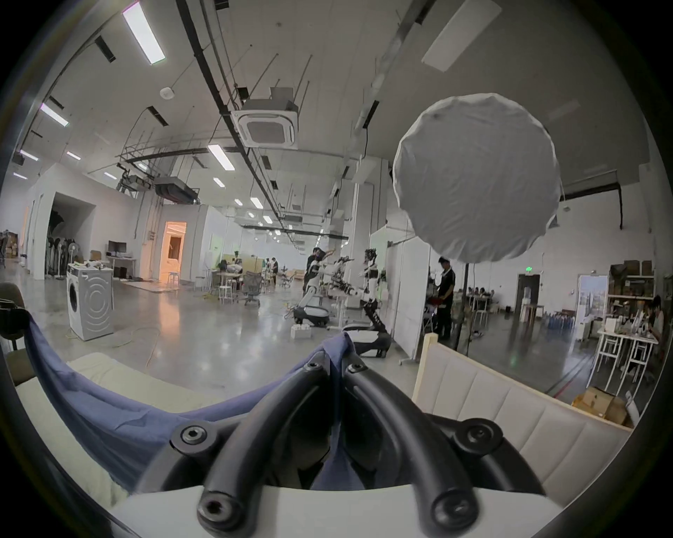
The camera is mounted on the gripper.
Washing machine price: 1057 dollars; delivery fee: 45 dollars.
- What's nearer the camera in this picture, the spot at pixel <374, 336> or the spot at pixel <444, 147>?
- From the camera's viewpoint, the closer of the spot at pixel <374, 336> and the spot at pixel <444, 147> is the spot at pixel <444, 147>.
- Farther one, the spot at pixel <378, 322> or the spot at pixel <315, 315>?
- Of the two, the spot at pixel <378, 322> and the spot at pixel <315, 315>, the farther is the spot at pixel <315, 315>.
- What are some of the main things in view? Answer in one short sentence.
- A gripper holding some fabric, a bed with a padded headboard, a washing machine, a round light diffuser on a stand, robots and a few people are in view.
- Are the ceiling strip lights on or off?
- They are on.
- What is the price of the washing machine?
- 1057 dollars
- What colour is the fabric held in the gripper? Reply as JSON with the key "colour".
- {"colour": "blue"}
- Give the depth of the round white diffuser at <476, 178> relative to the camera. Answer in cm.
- In camera coordinates, the round white diffuser at <476, 178> has a depth of 65 cm.
